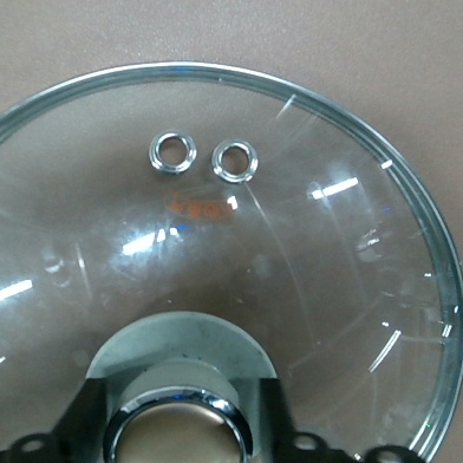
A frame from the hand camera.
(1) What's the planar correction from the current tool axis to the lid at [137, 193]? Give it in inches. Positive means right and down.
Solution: -0.7, -2.9
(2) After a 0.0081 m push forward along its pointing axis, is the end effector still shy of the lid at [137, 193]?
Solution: Yes
